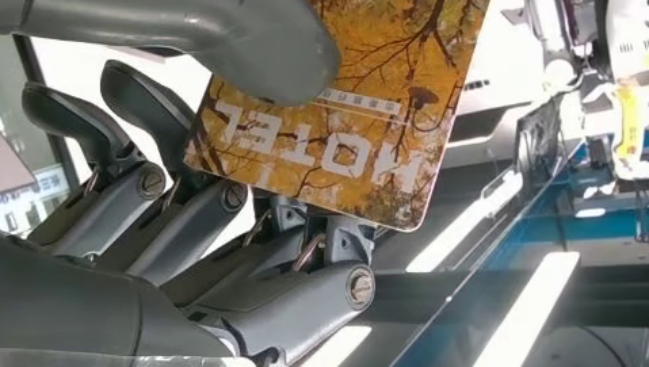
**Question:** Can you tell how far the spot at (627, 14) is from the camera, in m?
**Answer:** 1.610 metres.

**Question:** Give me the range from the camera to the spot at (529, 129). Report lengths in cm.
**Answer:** It's roughly 467.7 centimetres from the lens.

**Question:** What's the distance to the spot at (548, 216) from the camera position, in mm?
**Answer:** The camera is 4580 millimetres from the spot at (548, 216).

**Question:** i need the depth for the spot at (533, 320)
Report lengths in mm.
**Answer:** That's 3034 millimetres.

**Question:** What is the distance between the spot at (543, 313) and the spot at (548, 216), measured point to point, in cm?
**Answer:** roughly 167.7 centimetres

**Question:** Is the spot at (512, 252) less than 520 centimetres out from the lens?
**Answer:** Yes.

